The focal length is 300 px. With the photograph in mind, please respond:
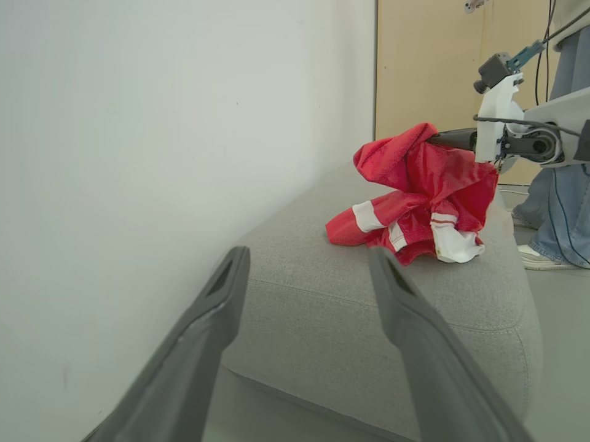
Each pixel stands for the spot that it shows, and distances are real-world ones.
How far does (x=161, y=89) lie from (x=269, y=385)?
0.682 metres

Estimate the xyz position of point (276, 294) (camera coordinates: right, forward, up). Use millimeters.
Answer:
(-32, 529, -132)

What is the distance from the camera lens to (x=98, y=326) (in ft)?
2.054

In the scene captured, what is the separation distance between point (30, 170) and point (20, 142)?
4.7 centimetres

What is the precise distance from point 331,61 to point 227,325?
1.512m

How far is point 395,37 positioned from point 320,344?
1906 mm

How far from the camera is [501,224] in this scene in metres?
0.601

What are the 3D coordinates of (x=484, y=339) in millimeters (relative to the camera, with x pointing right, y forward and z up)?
(261, 381, -164)

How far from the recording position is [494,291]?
424 mm

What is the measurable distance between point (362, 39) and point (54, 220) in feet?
5.617

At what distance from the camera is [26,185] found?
50.5 centimetres

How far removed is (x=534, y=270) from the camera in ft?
3.258

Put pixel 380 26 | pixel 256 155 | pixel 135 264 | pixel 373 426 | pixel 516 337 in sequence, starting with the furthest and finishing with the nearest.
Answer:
pixel 380 26 → pixel 256 155 → pixel 135 264 → pixel 373 426 → pixel 516 337

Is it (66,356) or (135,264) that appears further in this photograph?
(135,264)

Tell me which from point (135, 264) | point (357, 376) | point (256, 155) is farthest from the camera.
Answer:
point (256, 155)

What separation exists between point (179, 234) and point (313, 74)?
884mm

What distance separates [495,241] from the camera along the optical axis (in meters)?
0.536

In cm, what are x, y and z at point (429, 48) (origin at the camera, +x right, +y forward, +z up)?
(78.3, 170.3, 101.2)

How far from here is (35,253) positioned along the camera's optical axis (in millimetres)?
523

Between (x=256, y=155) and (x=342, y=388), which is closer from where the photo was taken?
(x=342, y=388)

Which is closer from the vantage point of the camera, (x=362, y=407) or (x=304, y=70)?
(x=362, y=407)

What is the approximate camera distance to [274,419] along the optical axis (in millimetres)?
655

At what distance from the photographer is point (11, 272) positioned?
1.629 ft
